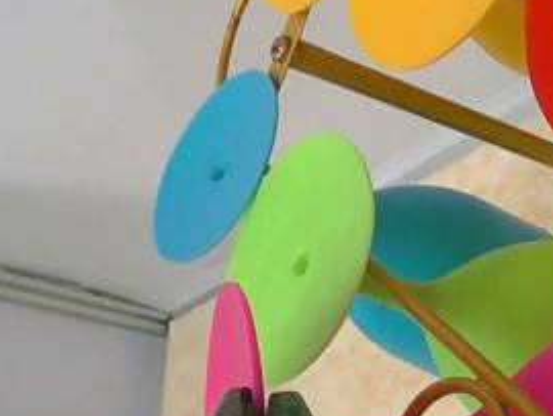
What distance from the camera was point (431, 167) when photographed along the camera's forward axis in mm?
726

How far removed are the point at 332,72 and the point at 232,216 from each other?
0.202ft

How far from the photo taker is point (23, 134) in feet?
2.518

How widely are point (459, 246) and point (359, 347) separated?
1.419ft

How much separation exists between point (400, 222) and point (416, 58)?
0.420 feet

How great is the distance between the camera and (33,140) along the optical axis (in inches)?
30.63

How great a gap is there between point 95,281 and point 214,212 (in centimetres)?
83.7

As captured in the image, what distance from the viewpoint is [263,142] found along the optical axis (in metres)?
0.268

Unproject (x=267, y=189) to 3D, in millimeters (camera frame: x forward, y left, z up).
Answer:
(254, 3, 5)

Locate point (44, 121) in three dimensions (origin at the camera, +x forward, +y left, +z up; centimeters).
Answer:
(75.0, 21.3, 7.8)

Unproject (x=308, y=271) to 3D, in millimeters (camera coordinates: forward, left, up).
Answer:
(221, -9, -18)

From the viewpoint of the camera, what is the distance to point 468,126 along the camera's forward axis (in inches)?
12.55

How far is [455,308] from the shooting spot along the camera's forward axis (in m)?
0.268

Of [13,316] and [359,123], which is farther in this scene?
[13,316]

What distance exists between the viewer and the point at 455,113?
31.4 centimetres

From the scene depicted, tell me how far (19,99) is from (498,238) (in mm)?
517

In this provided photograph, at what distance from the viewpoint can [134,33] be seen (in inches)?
25.15

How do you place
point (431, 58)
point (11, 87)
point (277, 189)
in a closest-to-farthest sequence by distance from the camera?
point (431, 58), point (277, 189), point (11, 87)

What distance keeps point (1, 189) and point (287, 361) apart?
2.362ft

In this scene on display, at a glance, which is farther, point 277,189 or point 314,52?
point 314,52

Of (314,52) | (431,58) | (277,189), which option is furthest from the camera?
(314,52)

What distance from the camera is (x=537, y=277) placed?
0.892ft

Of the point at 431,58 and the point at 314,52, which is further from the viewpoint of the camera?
the point at 314,52
